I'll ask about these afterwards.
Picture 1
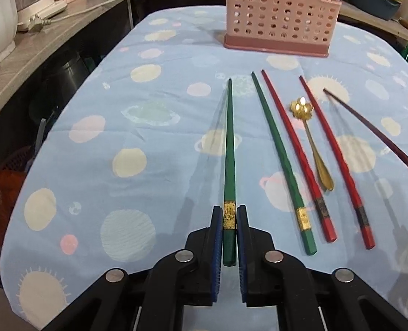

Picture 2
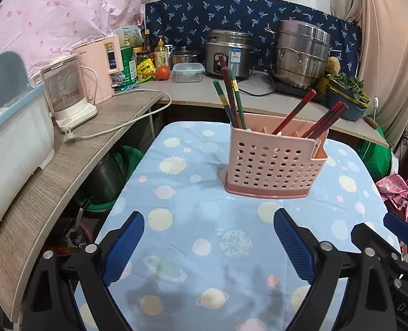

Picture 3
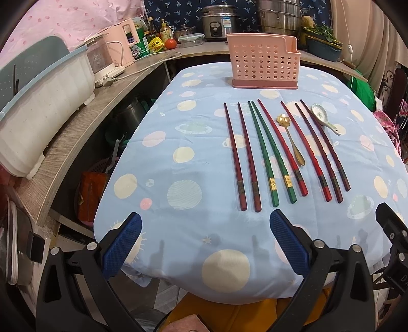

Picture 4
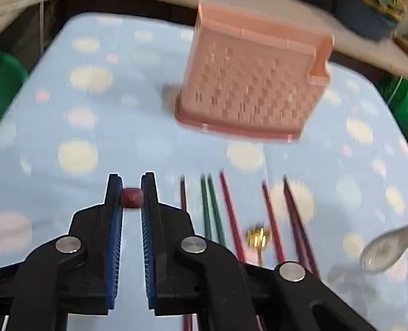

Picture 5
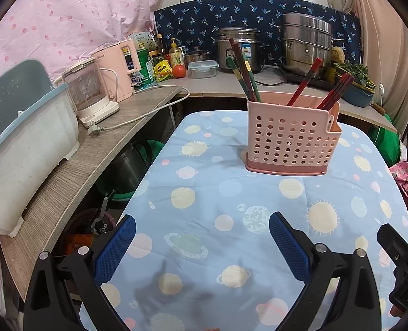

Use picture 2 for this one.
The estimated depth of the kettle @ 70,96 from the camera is 41.7 cm.
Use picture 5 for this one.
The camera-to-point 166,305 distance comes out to 16.0 cm.
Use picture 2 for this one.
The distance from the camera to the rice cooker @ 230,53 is 68.6 cm.
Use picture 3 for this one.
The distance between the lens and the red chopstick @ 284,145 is 22.6 cm.
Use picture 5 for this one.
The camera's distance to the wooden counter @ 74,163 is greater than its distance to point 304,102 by 5.1 cm.
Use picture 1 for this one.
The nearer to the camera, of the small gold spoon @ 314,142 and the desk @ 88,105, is the small gold spoon.
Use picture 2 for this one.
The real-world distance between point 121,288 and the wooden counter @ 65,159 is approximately 30.3 cm.
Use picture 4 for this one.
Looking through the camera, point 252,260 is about 32.1 cm away.
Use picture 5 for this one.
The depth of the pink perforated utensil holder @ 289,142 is 26.0 cm.
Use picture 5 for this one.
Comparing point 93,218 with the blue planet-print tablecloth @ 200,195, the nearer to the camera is the blue planet-print tablecloth @ 200,195.
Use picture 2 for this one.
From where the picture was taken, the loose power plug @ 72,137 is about 33.7 cm away.
